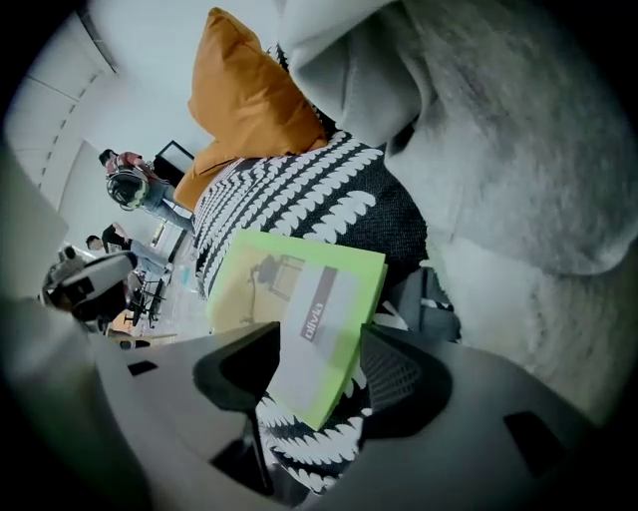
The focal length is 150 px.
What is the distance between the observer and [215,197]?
1.750 ft

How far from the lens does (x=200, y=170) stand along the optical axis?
704 millimetres

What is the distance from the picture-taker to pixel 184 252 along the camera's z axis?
185.7 centimetres

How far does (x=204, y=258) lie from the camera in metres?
0.382

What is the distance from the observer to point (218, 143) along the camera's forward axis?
0.629 m

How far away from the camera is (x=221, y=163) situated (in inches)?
27.88

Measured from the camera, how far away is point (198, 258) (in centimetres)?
38.6

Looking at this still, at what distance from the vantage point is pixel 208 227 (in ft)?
1.467
